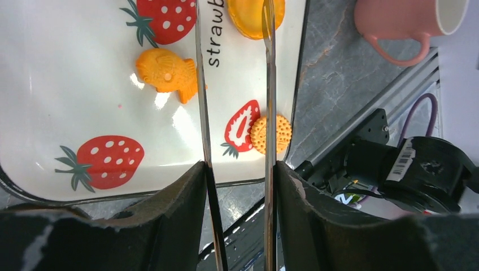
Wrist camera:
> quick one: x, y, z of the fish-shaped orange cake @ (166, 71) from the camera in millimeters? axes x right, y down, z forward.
(-64, -54, 203)
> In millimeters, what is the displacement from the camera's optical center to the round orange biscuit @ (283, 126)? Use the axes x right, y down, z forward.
(46, -11, 277)
